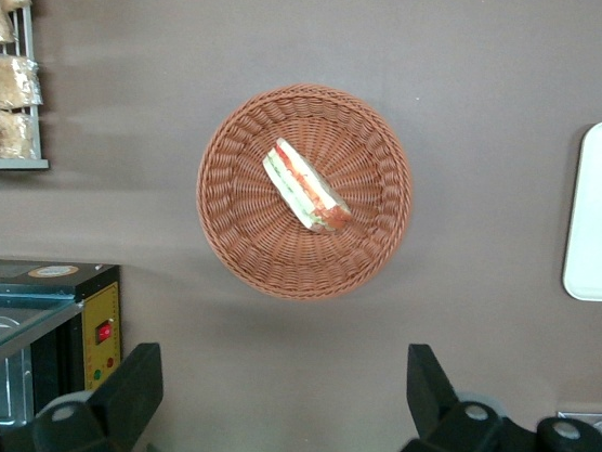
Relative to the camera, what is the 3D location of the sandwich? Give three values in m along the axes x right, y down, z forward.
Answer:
(-0.015, -0.036, 0.520)
